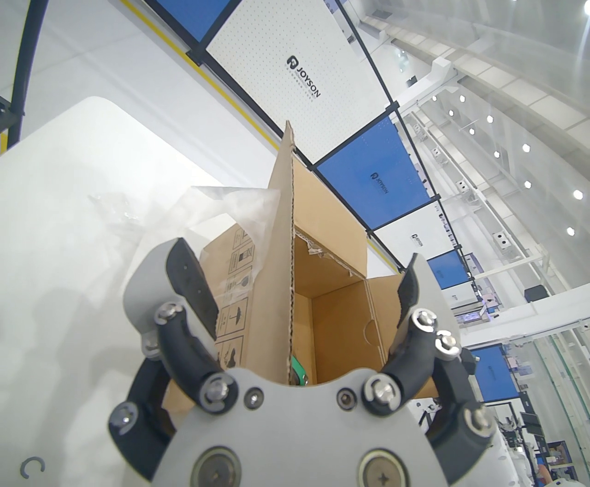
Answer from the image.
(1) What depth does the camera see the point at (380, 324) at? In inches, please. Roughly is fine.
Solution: 17 inches
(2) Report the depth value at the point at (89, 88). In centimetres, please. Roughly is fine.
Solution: 97 centimetres
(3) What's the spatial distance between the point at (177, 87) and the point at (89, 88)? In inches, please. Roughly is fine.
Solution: 25 inches
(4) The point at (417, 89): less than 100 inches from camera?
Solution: nope
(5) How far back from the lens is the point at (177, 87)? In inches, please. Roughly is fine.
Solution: 58 inches
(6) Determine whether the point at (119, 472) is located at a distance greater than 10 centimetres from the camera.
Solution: yep
